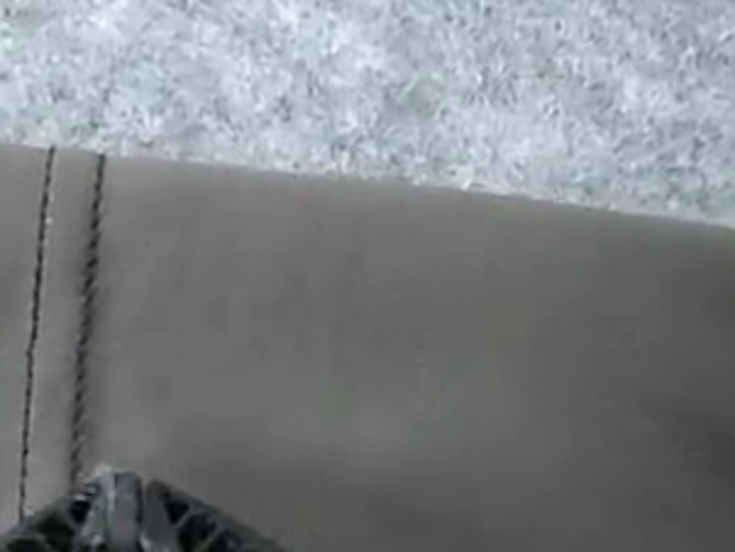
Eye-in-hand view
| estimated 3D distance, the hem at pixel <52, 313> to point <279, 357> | 3 cm |
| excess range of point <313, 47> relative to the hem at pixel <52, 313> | 2 cm |
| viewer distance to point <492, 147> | 16 cm |
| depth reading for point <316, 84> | 16 cm |
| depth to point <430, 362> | 15 cm |
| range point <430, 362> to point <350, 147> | 3 cm |
